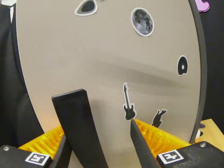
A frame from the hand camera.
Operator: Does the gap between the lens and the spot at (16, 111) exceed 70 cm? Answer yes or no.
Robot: yes
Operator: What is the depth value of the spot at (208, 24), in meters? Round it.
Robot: about 0.66 m
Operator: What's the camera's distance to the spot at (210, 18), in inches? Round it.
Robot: about 25 in
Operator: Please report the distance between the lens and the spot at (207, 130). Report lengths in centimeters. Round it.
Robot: about 66 cm
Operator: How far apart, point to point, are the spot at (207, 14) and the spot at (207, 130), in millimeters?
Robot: about 822 mm
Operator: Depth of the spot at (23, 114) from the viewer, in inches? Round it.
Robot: about 38 in
